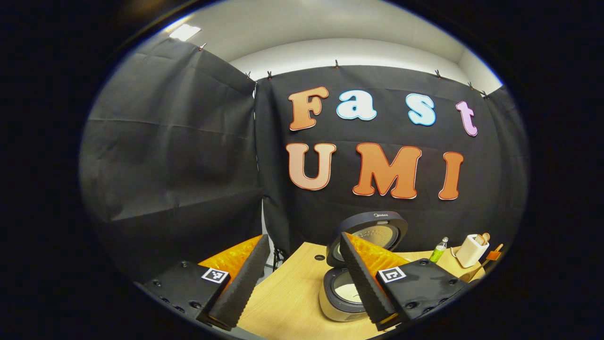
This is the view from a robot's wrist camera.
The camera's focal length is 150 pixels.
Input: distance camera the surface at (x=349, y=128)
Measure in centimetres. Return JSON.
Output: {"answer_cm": 79.2}
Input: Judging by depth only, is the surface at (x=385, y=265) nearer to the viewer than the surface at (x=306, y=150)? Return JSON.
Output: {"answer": true}
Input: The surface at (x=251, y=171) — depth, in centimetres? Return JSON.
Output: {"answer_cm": 99.9}
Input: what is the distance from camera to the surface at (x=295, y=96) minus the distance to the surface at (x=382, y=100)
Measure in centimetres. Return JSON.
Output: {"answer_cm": 22.0}
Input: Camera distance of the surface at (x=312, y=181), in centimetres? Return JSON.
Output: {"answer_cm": 91.7}
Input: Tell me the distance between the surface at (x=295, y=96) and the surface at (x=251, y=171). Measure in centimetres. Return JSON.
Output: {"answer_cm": 66.4}
